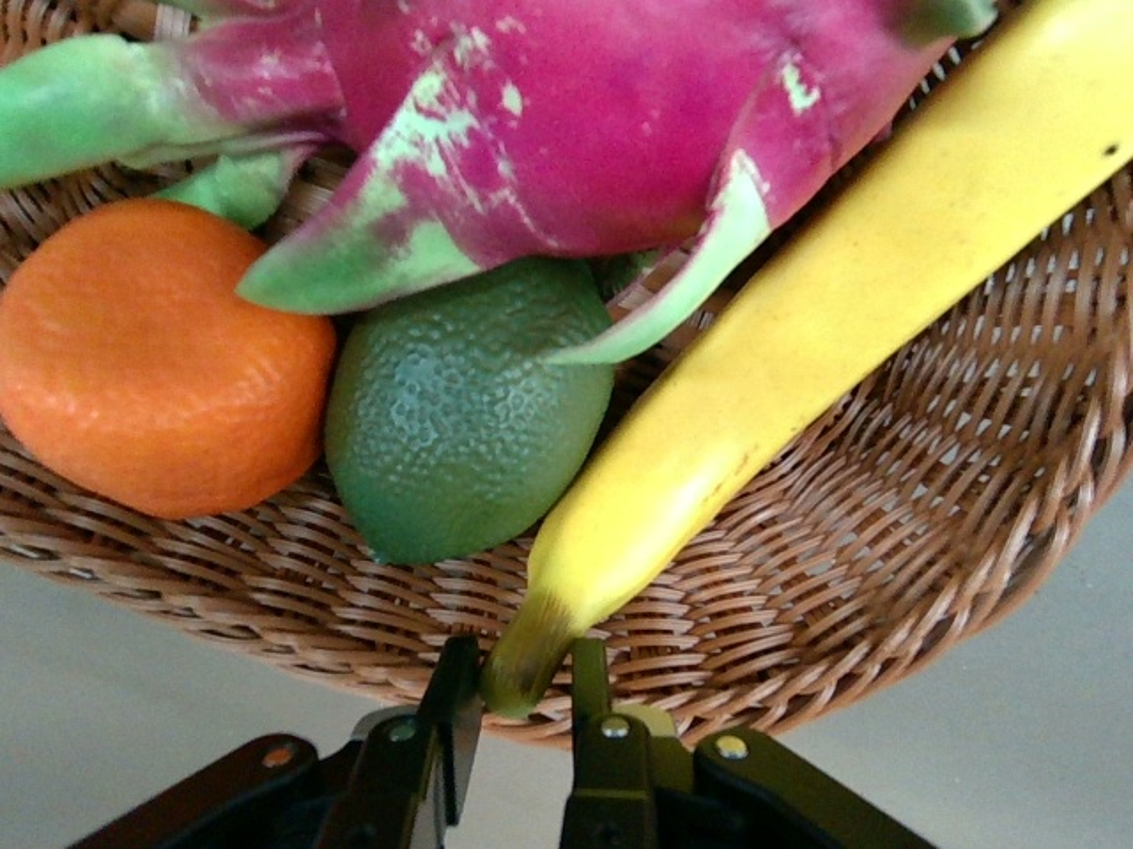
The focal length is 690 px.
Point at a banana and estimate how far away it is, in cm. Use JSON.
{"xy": [1024, 131], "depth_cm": 11.9}
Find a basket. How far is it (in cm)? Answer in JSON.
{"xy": [914, 517], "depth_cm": 17.8}
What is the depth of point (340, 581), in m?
0.194
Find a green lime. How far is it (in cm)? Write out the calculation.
Location: (457, 434)
Endpoints: (327, 461), (613, 369)
Apparent size = sqrt((613 - 327)^2 + (461 - 369)^2) = 300 px
True size ≈ 7.1 cm
Depth = focal length * true size / apparent size = 690 * 7.1 / 300 = 16.3 cm
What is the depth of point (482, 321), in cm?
14.8
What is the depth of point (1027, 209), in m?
0.126
